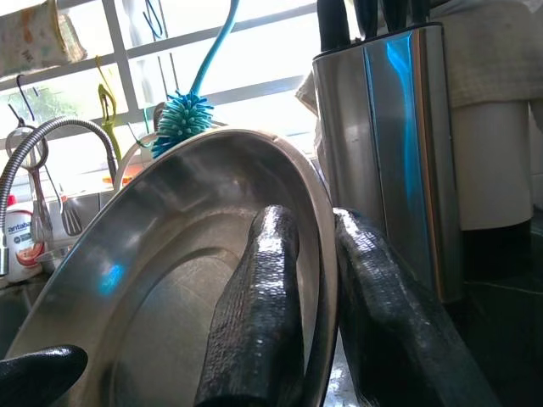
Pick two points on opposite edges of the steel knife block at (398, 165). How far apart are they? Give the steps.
Actual size ~ 10.3 cm
Opposite edges: (329, 172), (452, 161)
Size in pixels = sqrt((452 - 329)**2 + (172 - 161)**2) = 123 px
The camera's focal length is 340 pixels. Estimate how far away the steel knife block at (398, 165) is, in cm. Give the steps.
Distance = focal length * actual size / size in pixels = 340 * 10.3 / 123 = 28.5 cm
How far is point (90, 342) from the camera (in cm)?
19.7
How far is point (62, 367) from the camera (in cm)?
14.8
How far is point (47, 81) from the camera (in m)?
0.62
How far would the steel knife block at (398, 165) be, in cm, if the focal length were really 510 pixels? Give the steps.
Distance = focal length * actual size / size in pixels = 510 * 10.3 / 123 = 42.7 cm
